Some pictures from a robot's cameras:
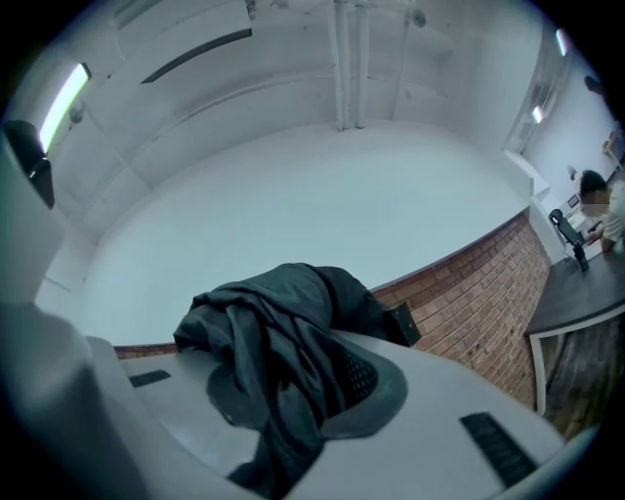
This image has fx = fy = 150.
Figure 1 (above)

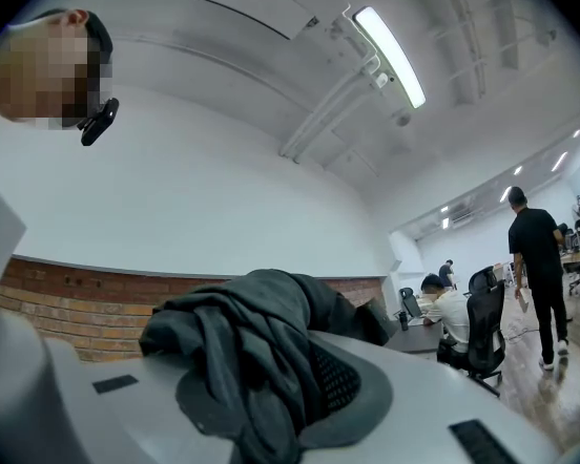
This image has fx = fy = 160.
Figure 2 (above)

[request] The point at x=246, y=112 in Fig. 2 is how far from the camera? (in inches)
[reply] Somewhere near 56.9 inches.
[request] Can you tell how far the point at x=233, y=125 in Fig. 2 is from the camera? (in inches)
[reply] Estimated at 54.8 inches.
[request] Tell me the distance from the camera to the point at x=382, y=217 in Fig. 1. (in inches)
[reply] Roughly 23.6 inches.
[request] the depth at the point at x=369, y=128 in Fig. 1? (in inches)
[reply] Estimated at 43.9 inches.
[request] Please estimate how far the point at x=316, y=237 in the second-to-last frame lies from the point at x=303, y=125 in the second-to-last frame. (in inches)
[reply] approx 54.4 inches
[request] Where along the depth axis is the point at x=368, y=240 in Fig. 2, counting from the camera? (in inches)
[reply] About 84.0 inches from the camera.
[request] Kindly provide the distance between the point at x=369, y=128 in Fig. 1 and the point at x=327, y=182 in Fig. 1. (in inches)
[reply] ~39.7 inches
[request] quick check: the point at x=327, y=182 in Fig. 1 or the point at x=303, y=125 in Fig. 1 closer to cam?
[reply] The closer one is the point at x=327, y=182 in Fig. 1.
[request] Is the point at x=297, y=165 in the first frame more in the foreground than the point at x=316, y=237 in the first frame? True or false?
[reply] False
